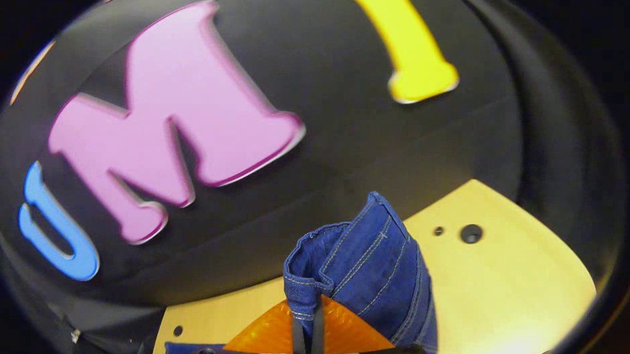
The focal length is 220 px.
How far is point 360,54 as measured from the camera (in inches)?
10.83

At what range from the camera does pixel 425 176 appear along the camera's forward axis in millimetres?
434

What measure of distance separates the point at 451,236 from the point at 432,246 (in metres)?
0.054

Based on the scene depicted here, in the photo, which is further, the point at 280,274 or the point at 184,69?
the point at 280,274

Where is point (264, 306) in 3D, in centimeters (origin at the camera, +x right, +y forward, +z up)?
(-12.0, 42.3, -35.4)

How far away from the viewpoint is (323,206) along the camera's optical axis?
15.82 inches

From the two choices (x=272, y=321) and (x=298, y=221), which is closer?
(x=272, y=321)

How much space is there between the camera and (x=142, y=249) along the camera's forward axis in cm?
33.6

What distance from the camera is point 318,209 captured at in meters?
0.401

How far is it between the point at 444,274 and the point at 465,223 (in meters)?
0.158

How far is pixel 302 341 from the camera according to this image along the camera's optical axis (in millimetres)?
68

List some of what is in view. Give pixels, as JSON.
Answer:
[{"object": "table", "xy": [502, 303]}]

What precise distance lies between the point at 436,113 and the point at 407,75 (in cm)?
10.9

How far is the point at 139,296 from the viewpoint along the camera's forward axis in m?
0.383

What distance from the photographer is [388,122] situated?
1.120ft

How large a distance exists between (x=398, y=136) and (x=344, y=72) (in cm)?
16.0

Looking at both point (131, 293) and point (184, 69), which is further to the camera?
point (131, 293)

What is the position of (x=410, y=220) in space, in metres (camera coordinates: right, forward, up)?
(0.240, 0.489, -0.116)
